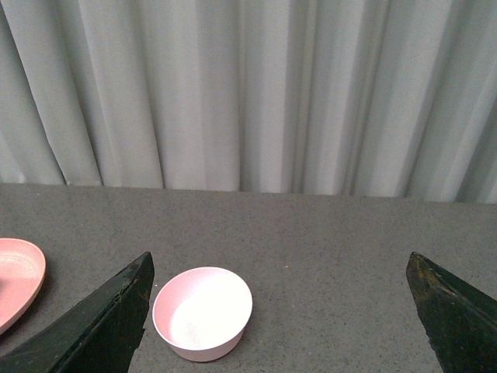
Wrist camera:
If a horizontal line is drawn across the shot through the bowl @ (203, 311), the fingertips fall above it.
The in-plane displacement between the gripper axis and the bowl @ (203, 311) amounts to 0.071 metres left and 0.286 metres down.
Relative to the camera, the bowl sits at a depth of 0.422 metres.
